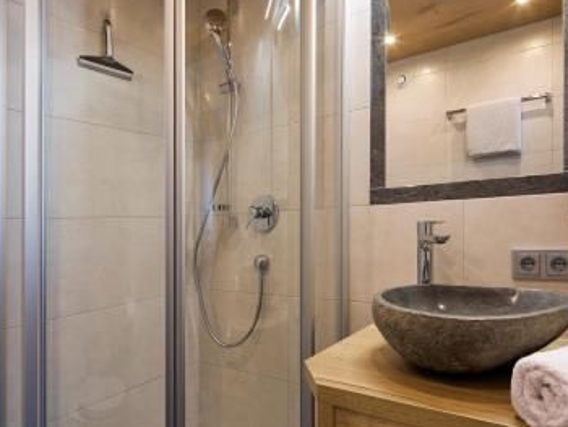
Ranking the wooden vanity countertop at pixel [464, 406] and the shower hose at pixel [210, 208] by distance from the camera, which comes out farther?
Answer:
Looks like the shower hose.
